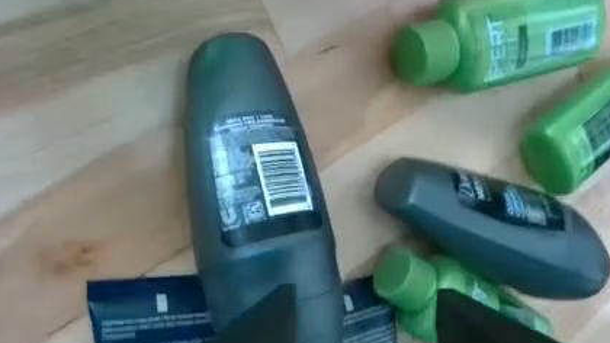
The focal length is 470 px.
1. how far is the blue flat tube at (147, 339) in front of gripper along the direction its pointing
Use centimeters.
Approx. 3.6 centimeters
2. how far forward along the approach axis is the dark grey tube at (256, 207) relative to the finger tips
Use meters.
Approx. 0.034 meters
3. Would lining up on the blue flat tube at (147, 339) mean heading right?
Nope
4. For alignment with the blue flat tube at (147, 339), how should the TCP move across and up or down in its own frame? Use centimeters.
6.9 centimeters left, 3.3 centimeters down
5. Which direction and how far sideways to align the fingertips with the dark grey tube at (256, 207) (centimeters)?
3.0 centimeters left
